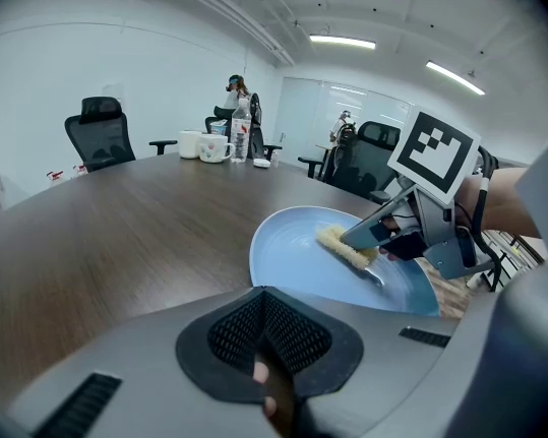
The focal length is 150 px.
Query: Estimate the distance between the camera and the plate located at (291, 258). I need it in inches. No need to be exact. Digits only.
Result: 8
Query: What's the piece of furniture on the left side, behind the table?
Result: A black office chair
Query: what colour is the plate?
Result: The plate is light blue.
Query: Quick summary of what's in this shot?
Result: A gripper is working on a round piece of tableware at a brown table, with mugs, a bottle and office chairs in the background of a white room.
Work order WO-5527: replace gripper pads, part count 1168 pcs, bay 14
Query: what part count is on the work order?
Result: 1168 pcs
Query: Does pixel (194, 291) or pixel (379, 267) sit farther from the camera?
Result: pixel (379, 267)
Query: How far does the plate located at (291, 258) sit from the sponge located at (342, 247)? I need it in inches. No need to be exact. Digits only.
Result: 3
